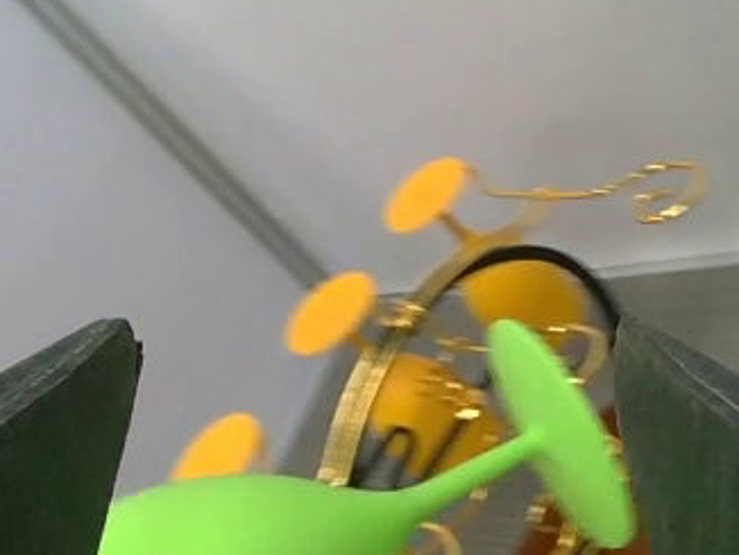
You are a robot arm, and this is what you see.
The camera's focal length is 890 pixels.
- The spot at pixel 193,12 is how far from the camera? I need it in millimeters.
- 859 millimeters.
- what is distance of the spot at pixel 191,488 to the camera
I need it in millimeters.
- The camera is 252 millimeters from the spot at pixel 191,488.
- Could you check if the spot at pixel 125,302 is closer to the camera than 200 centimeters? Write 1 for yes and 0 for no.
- 1
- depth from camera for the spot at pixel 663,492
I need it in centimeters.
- Depth: 12 centimeters.
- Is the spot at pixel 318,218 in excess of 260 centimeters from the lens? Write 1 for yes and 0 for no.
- 0
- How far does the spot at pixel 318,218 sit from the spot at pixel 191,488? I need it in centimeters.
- Roughly 82 centimeters.
